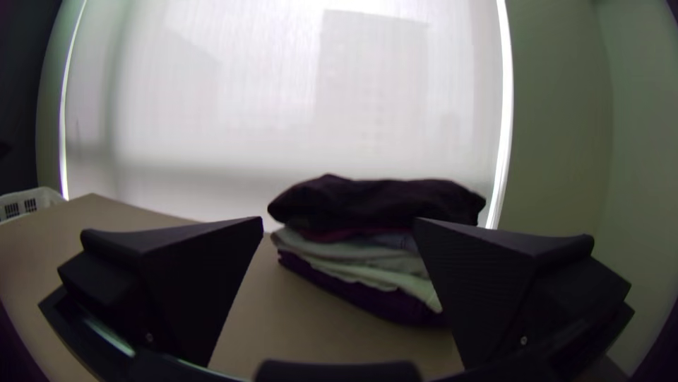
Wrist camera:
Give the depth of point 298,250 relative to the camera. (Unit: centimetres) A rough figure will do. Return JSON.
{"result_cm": 38}
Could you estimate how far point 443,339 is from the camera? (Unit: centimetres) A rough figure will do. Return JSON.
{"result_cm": 24}
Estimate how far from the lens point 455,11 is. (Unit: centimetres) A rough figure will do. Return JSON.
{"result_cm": 58}
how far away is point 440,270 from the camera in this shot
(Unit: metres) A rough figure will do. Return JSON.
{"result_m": 0.08}
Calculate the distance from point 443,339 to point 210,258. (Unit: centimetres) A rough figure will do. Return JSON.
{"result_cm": 32}
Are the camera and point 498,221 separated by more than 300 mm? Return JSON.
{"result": true}
